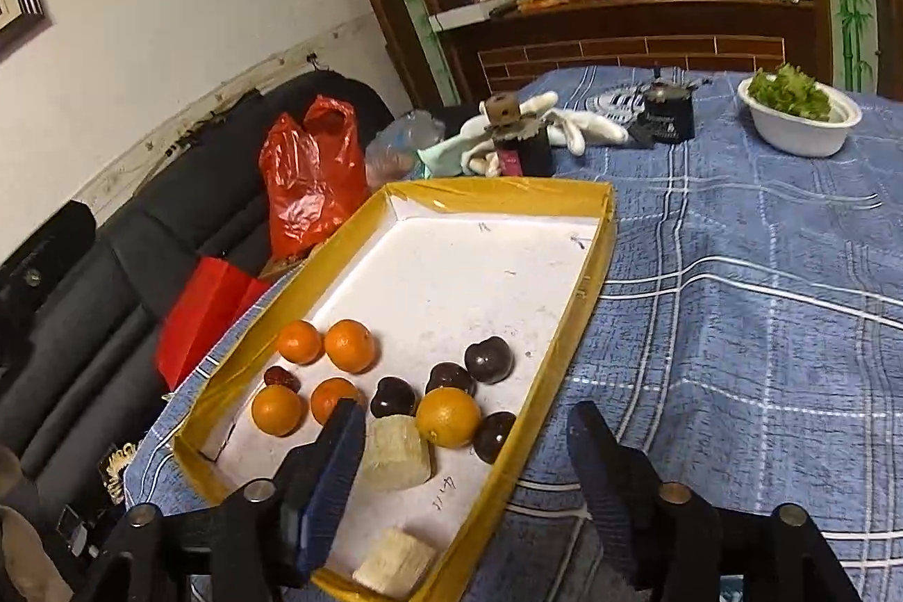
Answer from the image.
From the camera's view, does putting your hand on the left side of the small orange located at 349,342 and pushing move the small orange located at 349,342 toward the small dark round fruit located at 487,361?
Yes

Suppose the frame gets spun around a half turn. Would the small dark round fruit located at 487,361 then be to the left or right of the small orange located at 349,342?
Left

